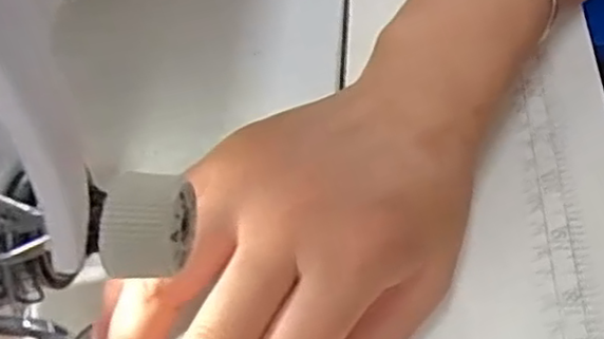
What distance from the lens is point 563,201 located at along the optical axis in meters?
0.270

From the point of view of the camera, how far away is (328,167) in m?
0.219

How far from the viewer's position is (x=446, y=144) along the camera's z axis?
0.233 metres

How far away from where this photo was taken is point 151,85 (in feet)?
1.041

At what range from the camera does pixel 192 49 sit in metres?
0.330

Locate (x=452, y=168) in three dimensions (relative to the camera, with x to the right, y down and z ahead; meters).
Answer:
(0.052, 0.000, 0.233)

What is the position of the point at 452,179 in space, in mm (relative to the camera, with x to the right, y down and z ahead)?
(52, 4, 233)

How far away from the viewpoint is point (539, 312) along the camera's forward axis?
0.247 m

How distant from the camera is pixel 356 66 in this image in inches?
12.70

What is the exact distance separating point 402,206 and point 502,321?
70 mm

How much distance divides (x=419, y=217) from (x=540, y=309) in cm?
6.9

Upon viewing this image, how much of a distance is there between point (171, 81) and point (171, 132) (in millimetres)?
26

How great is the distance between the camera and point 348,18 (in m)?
0.338

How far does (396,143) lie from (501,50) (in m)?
0.062

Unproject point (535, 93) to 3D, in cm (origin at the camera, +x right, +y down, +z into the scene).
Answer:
(10.8, -3.5, 30.2)

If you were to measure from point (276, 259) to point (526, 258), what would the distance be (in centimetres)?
10.6

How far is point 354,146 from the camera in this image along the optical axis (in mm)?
225
